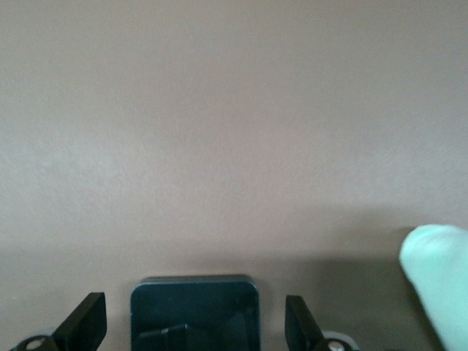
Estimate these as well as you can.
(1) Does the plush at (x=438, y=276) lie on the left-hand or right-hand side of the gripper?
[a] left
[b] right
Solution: [b]
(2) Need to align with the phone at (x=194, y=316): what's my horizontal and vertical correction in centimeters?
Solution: 0.3 cm left and 1.6 cm down
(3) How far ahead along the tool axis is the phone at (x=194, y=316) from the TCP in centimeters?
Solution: 1.4 cm
